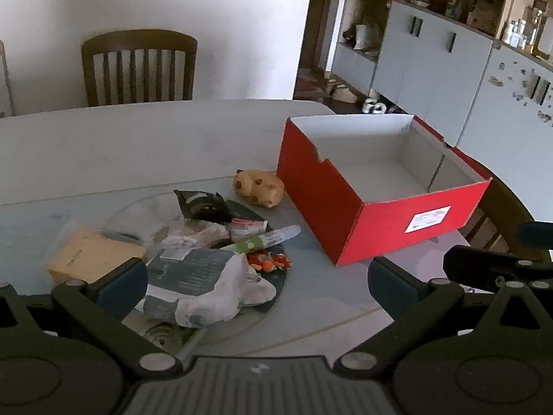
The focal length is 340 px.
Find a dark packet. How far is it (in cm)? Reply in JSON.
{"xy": [197, 205], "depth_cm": 44.4}
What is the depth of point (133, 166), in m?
0.549
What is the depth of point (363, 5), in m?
2.917
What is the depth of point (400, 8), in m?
2.290
